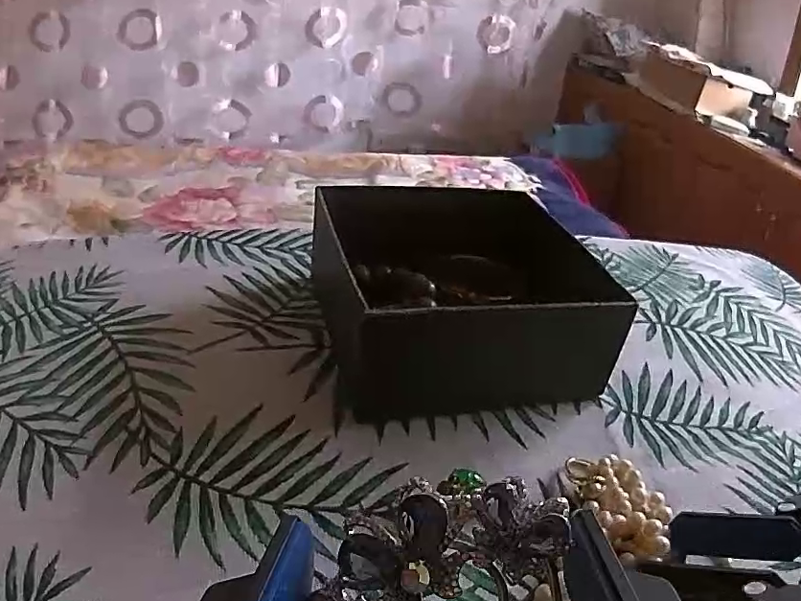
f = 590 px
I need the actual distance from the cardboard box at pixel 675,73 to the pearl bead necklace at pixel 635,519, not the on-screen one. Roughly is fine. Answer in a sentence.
The distance is about 1862 millimetres.

